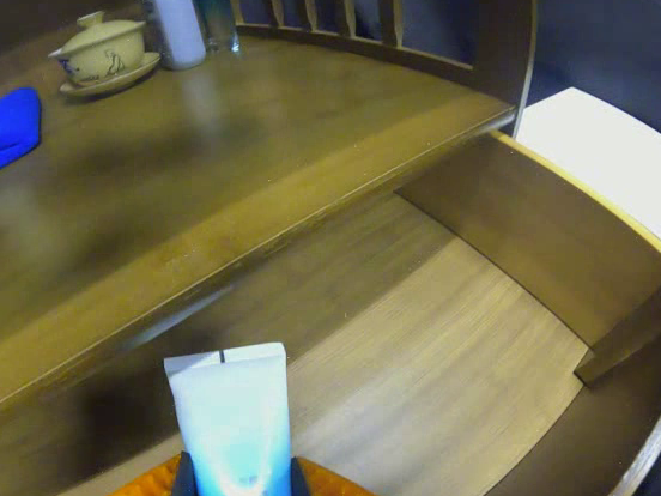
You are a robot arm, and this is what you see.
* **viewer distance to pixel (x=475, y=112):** 20.8 centimeters
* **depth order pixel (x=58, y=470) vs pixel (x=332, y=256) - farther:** Pixel (x=332, y=256)
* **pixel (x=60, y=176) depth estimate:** 16.8 centimeters
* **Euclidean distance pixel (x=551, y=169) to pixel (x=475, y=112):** 5.7 centimeters
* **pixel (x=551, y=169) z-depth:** 20.2 centimeters
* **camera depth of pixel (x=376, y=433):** 19.0 centimeters
